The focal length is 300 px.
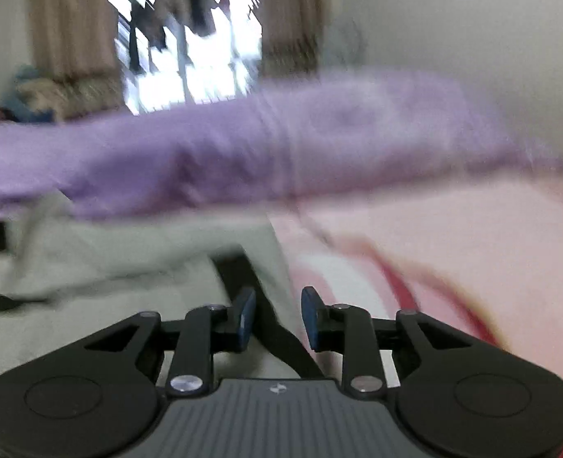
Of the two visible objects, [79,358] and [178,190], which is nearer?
[79,358]

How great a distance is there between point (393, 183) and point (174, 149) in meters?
0.240

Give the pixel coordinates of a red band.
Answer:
(403, 288)

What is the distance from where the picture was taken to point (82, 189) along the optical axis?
0.987 ft

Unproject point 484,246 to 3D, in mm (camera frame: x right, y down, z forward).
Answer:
(170, 15, 216)

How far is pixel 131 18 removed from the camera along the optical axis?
6.789ft

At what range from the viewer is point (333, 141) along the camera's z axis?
31.4 cm

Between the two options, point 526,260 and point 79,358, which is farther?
point 526,260

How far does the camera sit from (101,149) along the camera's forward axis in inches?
12.82

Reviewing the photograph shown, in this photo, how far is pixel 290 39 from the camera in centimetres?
200.2

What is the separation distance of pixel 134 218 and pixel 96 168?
0.287ft

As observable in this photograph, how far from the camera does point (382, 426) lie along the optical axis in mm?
44

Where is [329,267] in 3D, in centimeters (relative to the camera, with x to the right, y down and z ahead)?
(3.4, 2.7, 21.2)

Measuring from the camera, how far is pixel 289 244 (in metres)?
0.240

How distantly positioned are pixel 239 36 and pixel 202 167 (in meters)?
2.867

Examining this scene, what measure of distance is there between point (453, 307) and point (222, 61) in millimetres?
3096

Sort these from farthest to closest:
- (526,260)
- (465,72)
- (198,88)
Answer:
1. (198,88)
2. (465,72)
3. (526,260)

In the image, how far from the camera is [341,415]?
4.8cm
